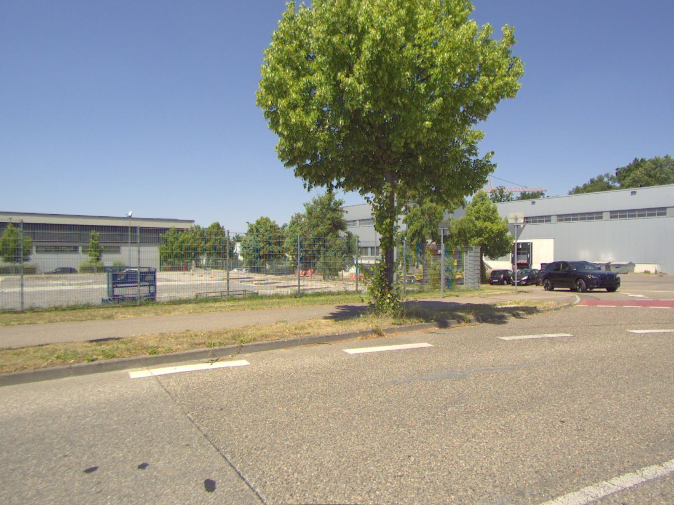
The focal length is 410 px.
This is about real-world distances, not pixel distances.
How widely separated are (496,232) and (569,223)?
97.0 ft

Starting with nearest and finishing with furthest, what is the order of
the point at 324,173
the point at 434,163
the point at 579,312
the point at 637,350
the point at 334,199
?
the point at 637,350, the point at 324,173, the point at 434,163, the point at 579,312, the point at 334,199

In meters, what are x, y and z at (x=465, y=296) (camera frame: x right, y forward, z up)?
(4.42, 14.27, -1.45)

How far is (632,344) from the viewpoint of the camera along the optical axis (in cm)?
680

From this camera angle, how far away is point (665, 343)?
6864 millimetres

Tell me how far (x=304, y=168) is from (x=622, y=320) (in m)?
7.59

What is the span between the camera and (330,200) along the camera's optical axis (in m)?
41.6

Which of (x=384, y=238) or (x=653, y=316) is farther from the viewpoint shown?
(x=653, y=316)

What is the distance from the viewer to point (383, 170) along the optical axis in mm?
8819

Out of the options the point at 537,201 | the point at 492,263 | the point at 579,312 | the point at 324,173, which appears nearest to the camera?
the point at 324,173

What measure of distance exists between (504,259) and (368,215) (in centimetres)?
6964

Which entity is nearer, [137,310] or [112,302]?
[137,310]

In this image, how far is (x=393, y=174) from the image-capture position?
33.3 feet

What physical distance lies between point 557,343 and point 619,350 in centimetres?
83

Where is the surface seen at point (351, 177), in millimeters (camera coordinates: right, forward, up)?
(315, 9054, 1565)

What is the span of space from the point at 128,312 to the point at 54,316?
1364 millimetres

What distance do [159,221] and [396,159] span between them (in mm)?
69702

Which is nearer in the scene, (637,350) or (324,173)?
(637,350)

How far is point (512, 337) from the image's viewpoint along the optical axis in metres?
7.07

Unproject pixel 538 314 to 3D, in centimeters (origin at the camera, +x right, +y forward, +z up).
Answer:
(475, 977, -140)

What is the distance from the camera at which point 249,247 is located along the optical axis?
49.4 meters

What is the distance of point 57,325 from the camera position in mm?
7638

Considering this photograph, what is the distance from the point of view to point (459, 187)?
9.79 m
